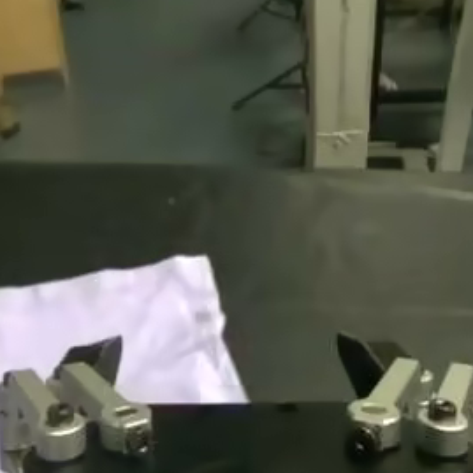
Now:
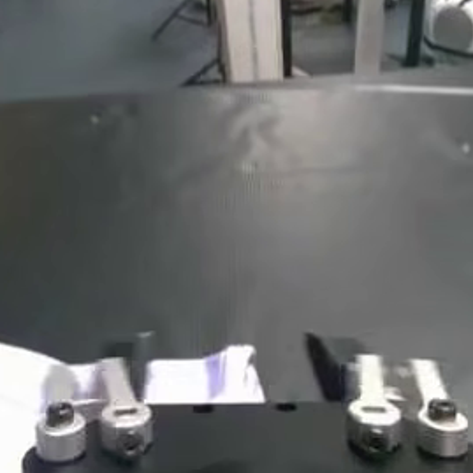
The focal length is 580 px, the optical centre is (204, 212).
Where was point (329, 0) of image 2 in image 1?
[428, 4]
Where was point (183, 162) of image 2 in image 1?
[258, 273]
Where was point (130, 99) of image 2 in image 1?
[210, 176]
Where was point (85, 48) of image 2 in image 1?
[169, 36]
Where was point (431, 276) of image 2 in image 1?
out of view
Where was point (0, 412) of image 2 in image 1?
out of view
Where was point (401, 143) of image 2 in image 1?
out of view
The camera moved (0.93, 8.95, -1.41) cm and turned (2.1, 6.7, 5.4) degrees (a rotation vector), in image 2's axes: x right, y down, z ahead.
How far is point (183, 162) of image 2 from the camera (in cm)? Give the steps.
Same point in image 1: (258, 273)
Lens distortion: small
Corrected for the turn = (258, 273) rotated by (-2.1, -6.7, -5.4) degrees = (197, 292)
Shift in y = 292 − 162 = 130 px
Pixels from centre = 292 − 212 = 80 px
Depth = (focal length × move down − pixels from centre × move ahead) / shift = (580 × 8.95 − 80 × (-1.41)) / 130 = (5191 − (-112.8)) / 130 = 5303.8 / 130 = 40.8 cm
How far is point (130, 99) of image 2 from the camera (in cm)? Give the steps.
Same point in image 1: (210, 176)
Lens distortion: small
Corrected for the turn = (210, 176) rotated by (-2.1, -6.7, -5.4) degrees = (140, 200)
Shift in y = 200 − 99 = 101 px
Pixels from centre = 200 − 212 = -12 px
Depth = (focal length × move down − pixels from centre × move ahead) / shift = (580 × 8.95 − (-12) × (-1.41)) / 101 = (5191 − 16.92) / 101 = 5174.08 / 101 = 51.2 cm
